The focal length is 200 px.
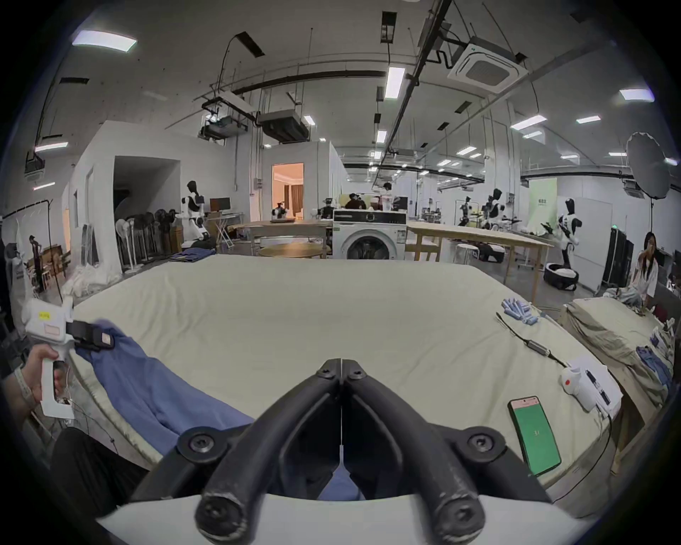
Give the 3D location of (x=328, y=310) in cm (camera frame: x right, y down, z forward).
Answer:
(-3.5, 11.1, 58.5)

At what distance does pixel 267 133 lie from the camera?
4595mm

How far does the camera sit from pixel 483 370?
31.8 centimetres

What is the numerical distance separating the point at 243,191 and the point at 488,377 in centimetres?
676.3

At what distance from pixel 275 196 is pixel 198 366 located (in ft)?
22.700

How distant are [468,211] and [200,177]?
8.009m

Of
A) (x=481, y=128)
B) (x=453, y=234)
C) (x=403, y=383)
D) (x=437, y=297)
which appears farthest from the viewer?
(x=481, y=128)

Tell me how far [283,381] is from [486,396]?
0.370 metres

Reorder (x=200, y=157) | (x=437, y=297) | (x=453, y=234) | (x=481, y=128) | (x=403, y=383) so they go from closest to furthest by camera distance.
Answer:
(x=403, y=383), (x=437, y=297), (x=453, y=234), (x=200, y=157), (x=481, y=128)

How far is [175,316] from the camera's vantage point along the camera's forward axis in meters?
0.472

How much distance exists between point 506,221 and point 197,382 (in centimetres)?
484.6

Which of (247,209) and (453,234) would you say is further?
(247,209)

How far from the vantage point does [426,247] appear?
7.756 feet

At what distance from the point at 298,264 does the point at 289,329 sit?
0.617 metres

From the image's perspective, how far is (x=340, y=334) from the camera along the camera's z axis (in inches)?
18.60

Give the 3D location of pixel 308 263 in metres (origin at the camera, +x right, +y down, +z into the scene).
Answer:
(-0.173, -0.050, 1.083)

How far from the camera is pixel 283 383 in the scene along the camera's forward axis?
315mm

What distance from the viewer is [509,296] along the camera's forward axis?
25.96 inches

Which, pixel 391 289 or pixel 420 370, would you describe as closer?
pixel 420 370

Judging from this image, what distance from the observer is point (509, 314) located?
529mm

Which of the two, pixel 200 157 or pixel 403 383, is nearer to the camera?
pixel 403 383

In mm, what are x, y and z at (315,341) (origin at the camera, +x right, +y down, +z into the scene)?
(-58, 157, 438)

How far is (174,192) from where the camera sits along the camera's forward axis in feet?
11.995
